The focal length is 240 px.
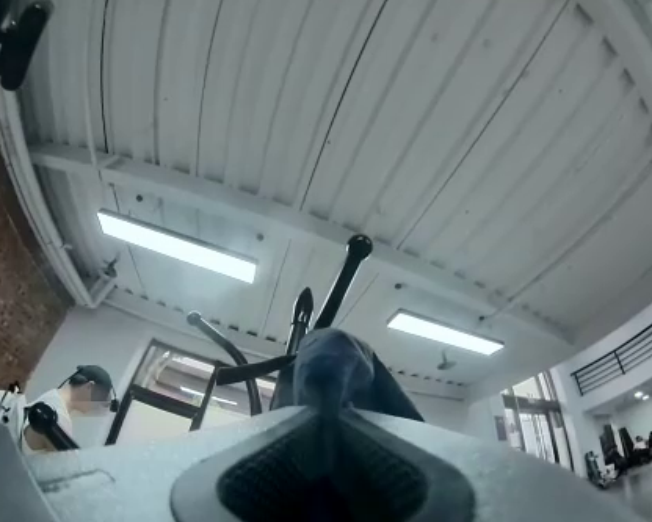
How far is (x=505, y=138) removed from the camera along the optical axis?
106.2cm

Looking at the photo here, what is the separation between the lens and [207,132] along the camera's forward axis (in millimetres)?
1266

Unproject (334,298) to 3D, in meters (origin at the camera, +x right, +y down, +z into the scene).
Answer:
(0.007, 0.031, 0.194)

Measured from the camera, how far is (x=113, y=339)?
2277 millimetres

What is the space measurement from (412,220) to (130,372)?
10.949 ft

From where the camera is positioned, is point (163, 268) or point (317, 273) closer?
point (317, 273)

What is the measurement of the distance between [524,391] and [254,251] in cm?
608.9

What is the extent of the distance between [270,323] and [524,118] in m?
2.719

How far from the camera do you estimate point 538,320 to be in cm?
184.7

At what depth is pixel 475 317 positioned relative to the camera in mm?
2031

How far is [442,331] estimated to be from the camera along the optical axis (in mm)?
1641

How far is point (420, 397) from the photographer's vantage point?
9.847 ft

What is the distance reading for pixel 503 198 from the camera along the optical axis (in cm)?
127.9

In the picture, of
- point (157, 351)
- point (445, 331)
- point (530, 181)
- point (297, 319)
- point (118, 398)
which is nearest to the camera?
point (297, 319)

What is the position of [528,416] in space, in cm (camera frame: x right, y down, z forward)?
(422.8, 305.9, 331.0)

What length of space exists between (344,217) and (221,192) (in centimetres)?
79.6

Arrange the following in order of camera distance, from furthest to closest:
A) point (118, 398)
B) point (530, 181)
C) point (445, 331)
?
point (118, 398) → point (445, 331) → point (530, 181)

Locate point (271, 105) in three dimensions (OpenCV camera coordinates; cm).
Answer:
(-28.4, -82.7, 115.6)

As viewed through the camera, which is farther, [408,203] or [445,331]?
[445,331]

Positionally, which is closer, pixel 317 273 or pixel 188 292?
pixel 317 273

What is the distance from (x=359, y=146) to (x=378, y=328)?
177.1 centimetres

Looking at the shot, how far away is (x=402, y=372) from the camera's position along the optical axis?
3043 millimetres

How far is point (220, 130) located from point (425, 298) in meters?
1.967
